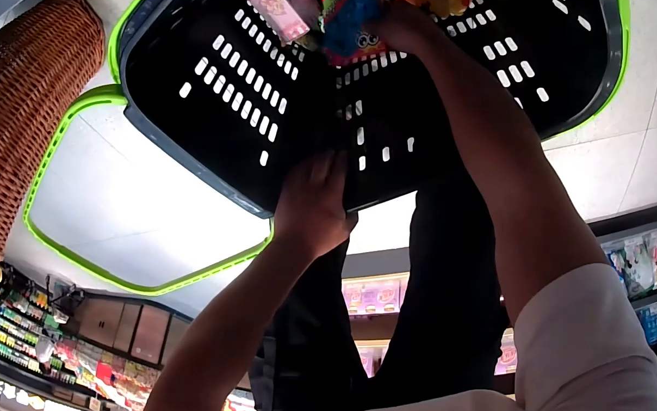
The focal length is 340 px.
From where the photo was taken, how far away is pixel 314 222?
1.314 feet

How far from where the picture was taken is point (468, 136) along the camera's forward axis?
0.300 meters

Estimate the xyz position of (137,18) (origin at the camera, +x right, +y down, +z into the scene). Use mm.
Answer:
(-180, -175, 242)

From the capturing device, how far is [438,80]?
0.337 metres

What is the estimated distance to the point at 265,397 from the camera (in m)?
0.426

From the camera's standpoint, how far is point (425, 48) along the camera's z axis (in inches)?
13.47

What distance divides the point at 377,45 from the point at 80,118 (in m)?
1.032

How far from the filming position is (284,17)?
1.519ft

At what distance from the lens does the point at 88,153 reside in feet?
3.460

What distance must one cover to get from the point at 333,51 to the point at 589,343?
0.521m

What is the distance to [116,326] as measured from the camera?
270.7 cm

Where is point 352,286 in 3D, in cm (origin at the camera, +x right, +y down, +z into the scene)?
(10.3, 34.6, 141.3)

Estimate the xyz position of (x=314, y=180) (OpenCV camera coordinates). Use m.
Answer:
(-0.018, -0.032, 0.430)

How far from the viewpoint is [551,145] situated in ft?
2.830
